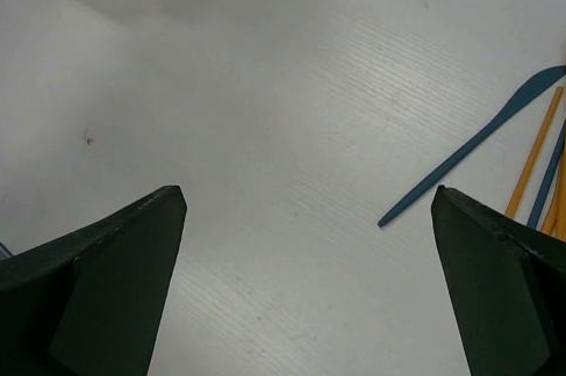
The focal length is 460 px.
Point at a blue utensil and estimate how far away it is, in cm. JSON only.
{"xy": [535, 87], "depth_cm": 34.3}
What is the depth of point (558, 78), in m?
0.340
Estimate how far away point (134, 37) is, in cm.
47.1
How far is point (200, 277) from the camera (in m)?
0.389
